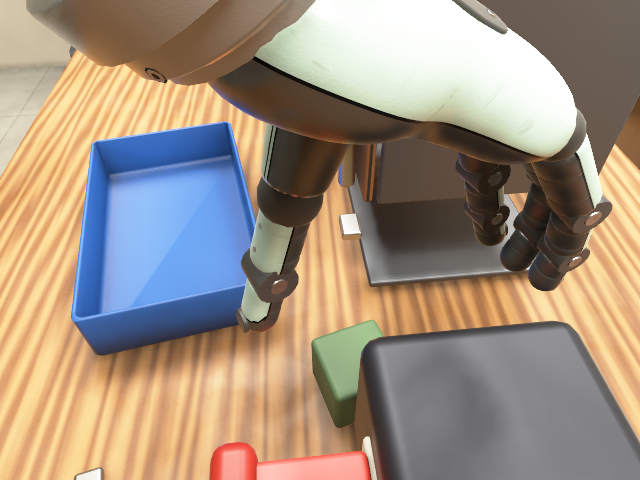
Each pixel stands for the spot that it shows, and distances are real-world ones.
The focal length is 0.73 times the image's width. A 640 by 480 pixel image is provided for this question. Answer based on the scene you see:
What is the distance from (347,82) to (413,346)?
7.32 inches

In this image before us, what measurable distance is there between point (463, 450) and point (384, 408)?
0.038 m

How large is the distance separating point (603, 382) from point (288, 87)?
22.7 centimetres

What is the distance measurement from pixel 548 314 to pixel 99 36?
450 mm

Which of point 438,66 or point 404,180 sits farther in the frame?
point 404,180

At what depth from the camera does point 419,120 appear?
93 mm

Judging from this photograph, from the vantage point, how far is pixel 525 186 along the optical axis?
38.0 cm

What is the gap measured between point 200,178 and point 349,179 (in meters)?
0.253

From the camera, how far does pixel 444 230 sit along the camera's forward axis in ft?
1.631

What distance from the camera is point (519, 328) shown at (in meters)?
0.251

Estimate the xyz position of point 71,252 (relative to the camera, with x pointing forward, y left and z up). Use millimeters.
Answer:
(498, 261, -13)

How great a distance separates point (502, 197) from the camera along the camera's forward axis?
203 mm

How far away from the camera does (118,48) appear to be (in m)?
0.071

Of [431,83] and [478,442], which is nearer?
[431,83]

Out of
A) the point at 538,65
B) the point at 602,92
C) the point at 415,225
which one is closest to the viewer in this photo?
the point at 538,65

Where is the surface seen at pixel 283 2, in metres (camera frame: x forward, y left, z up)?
(0.069, 0.005, 0.035)

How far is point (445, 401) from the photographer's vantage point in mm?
222

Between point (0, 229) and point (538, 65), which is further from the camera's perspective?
point (0, 229)

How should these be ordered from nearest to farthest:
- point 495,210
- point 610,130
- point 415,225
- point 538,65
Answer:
1. point 538,65
2. point 495,210
3. point 610,130
4. point 415,225

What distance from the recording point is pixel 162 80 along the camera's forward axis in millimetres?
82

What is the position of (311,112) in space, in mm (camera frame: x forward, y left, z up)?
(85, 2, 23)

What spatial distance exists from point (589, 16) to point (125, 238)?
1.471 feet

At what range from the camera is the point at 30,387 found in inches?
15.41
